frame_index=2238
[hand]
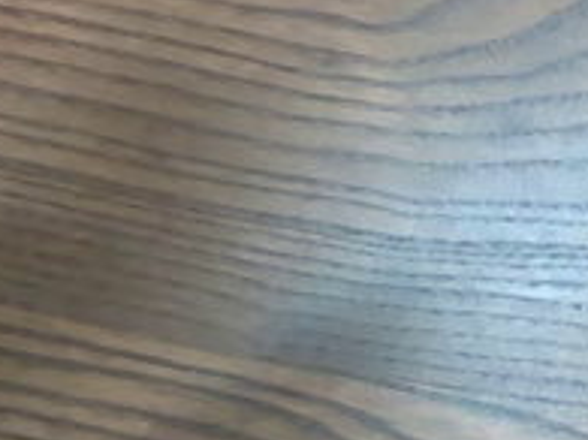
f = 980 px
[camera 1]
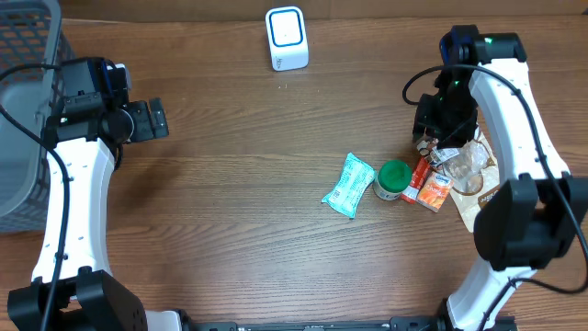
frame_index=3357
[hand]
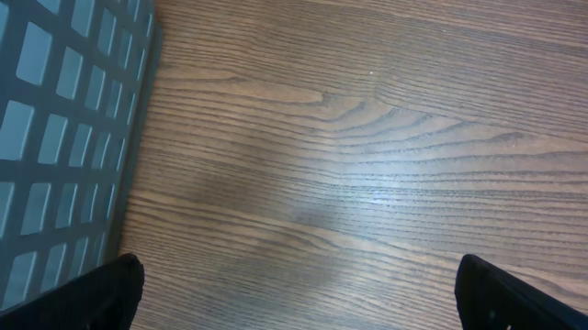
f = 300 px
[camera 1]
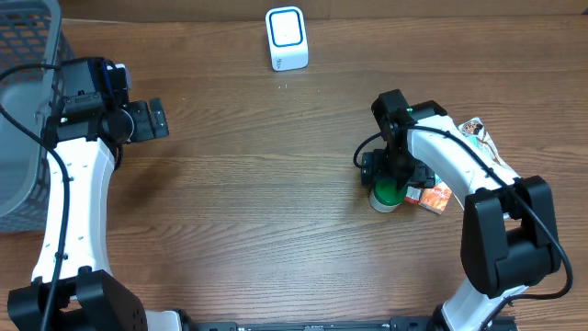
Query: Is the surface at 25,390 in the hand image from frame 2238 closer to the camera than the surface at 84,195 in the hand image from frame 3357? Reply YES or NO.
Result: NO
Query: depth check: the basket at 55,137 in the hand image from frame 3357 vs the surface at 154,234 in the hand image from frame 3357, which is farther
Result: The surface at 154,234 in the hand image from frame 3357
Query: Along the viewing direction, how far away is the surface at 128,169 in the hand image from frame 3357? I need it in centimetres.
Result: 26.0 cm
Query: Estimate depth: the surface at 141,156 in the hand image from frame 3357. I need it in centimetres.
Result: 27.9 cm
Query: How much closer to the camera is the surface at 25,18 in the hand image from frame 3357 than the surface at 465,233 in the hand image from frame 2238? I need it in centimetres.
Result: 14.3 cm
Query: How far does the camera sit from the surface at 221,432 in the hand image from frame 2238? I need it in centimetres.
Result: 26.9 cm
